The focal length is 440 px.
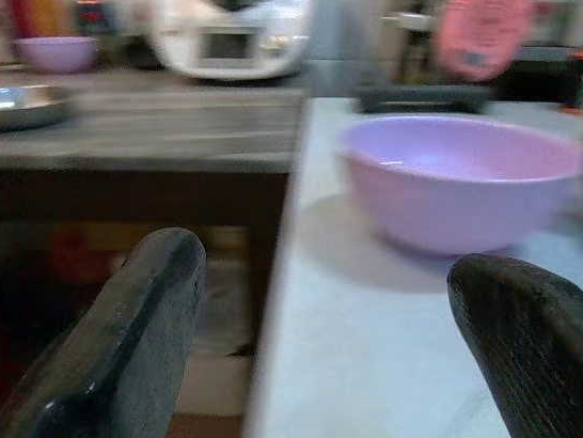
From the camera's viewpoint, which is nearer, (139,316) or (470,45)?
(139,316)

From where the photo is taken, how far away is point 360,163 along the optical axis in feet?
0.772

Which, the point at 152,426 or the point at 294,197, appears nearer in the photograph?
the point at 152,426

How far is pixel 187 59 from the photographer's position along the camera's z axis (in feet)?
2.649

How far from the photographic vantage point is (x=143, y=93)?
761 mm

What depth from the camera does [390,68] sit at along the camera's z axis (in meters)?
1.068

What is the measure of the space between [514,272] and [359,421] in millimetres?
107

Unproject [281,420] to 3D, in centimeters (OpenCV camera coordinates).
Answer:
(-0.4, 7.6, 15.9)

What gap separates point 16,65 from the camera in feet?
3.252

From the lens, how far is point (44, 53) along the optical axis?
890 millimetres

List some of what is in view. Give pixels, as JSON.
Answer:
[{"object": "bowl", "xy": [461, 181]}]

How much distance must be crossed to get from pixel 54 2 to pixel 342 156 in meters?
1.001

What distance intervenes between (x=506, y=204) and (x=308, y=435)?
141 mm

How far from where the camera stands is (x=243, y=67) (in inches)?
31.07

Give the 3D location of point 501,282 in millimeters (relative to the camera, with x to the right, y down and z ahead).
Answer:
(41, 12, 81)

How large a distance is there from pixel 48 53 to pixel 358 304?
3.048 ft

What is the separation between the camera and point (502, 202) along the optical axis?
0.205 metres

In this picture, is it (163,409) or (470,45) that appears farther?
(470,45)
